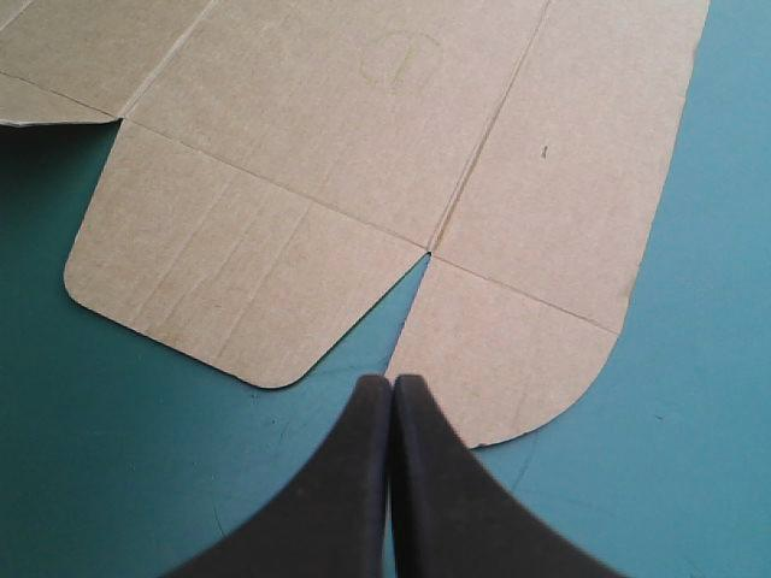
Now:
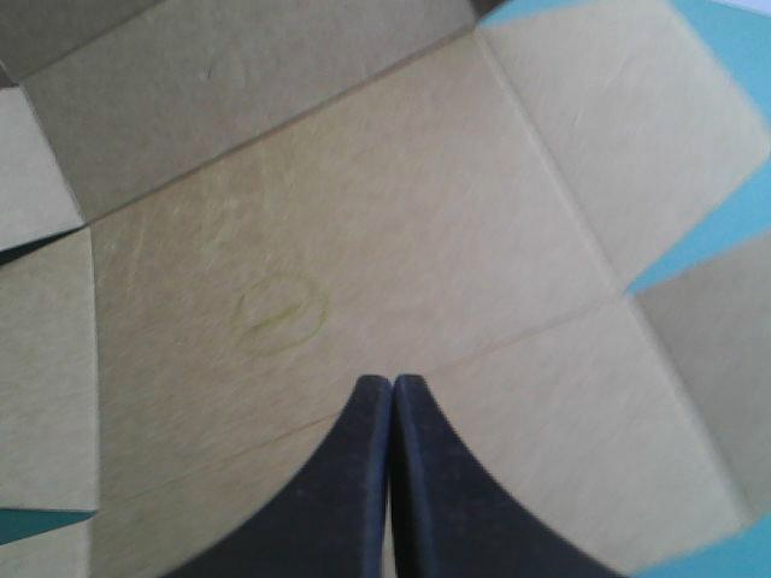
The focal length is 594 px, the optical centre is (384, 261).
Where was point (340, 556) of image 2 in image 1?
on the gripper
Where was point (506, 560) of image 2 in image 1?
on the gripper
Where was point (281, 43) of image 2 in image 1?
out of view
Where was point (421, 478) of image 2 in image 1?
on the gripper
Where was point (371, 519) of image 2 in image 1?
on the gripper
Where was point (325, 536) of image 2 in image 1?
on the gripper
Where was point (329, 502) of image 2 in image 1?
on the gripper
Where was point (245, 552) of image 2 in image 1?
on the gripper
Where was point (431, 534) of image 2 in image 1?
on the gripper
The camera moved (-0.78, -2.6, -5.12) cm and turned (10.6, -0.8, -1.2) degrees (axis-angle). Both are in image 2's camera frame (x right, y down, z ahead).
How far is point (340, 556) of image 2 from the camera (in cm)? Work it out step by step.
Same point in image 1: it moves with the camera, so can't triangulate
Depth by eye ≈ 6.2 cm
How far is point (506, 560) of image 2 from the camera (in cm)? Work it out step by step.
Same point in image 1: it moves with the camera, so can't triangulate
Depth by eye ≈ 6.2 cm
